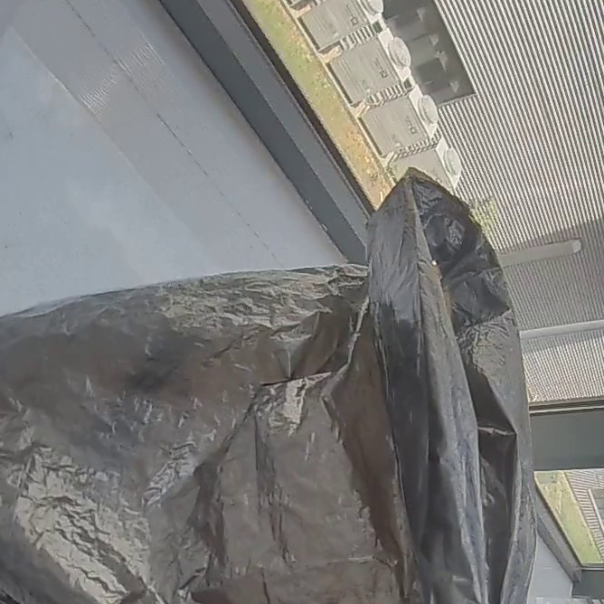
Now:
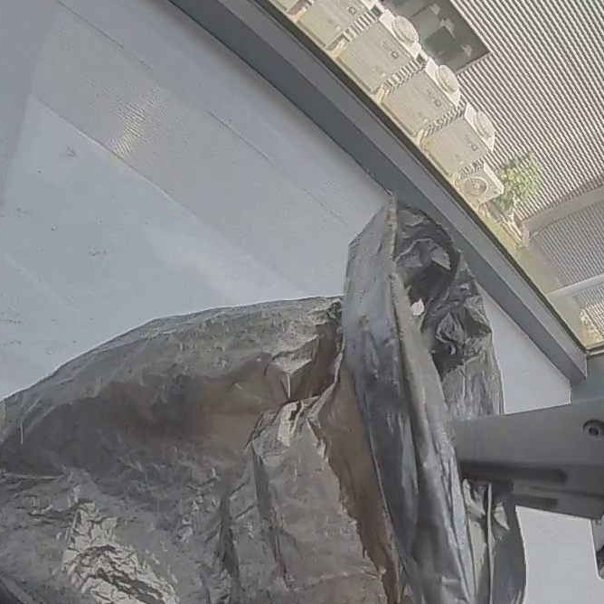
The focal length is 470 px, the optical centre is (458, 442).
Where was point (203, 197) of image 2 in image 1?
[131, 203]
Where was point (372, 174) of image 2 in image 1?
[309, 204]
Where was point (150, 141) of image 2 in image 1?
[91, 135]
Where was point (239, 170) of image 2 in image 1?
[174, 180]
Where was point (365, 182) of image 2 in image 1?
[301, 211]
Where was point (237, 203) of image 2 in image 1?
[164, 215]
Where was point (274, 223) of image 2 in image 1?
[197, 241]
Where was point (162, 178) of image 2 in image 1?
[94, 176]
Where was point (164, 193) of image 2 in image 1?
[92, 193]
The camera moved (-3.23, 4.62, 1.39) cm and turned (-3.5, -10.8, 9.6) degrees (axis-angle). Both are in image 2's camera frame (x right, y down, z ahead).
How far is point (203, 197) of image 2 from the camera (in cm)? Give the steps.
Same point in image 1: (131, 203)
Lens distortion: too large to triangulate
Estimated depth ≈ 48.9 cm
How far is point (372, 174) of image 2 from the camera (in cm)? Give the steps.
Same point in image 1: (309, 204)
Lens distortion: too large to triangulate
Estimated depth ≈ 73.7 cm
